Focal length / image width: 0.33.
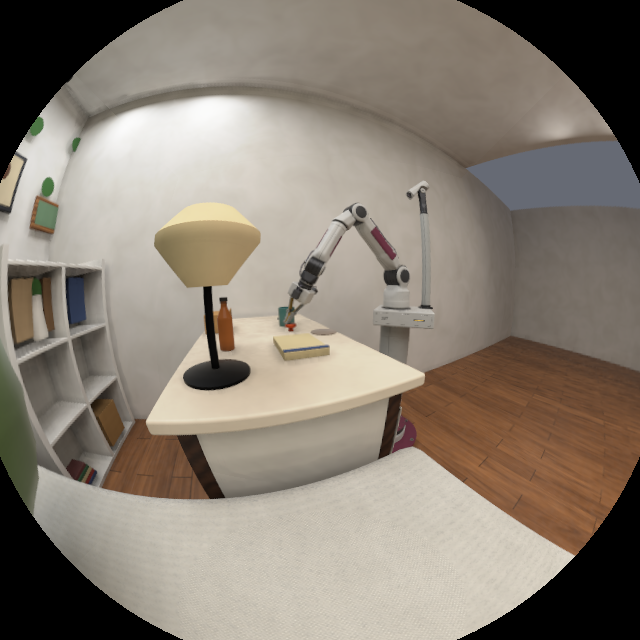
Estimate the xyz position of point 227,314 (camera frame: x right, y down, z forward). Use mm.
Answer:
(-304, -18, 644)

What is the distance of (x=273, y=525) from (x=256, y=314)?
1328 mm

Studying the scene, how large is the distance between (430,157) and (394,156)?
2.386 feet

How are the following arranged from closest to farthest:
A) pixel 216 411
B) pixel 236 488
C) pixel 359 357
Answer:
pixel 216 411
pixel 236 488
pixel 359 357

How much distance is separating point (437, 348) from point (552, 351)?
303.9cm

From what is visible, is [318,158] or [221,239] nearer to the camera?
[221,239]

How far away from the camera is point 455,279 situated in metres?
2.223

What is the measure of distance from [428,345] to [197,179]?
2.729 m

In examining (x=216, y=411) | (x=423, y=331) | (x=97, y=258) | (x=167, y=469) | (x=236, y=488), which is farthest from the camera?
(x=423, y=331)

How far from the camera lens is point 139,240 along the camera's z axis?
101.9 centimetres

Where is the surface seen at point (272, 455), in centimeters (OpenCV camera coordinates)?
(-10.7, 30.4, 39.5)

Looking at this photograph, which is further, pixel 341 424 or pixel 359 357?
pixel 359 357

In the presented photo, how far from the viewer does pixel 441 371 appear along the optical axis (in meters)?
2.204

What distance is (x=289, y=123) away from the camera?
123.1 cm

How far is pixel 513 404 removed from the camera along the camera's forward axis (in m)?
1.250

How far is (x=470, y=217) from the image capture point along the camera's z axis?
88.61 inches

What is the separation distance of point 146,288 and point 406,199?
2.420m

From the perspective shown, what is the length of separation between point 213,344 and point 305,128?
192.6 centimetres

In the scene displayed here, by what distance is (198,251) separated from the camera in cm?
33.3

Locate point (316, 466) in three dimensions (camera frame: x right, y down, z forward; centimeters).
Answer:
(-0.9, 37.5, 44.6)

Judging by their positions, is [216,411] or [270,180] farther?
[270,180]

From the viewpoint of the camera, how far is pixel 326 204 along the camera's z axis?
1.491 meters

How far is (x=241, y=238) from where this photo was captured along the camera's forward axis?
37.2 centimetres
